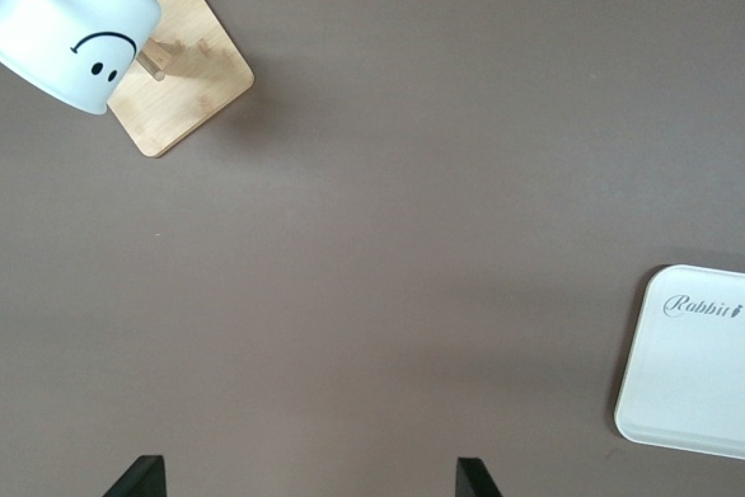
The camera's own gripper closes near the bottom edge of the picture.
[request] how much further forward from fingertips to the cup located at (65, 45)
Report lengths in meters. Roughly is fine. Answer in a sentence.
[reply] To be level with the cup located at (65, 45), the gripper must still advance 0.16 m.
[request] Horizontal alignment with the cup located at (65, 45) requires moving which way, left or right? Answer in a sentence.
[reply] To center on the cup located at (65, 45), the arm must translate left.
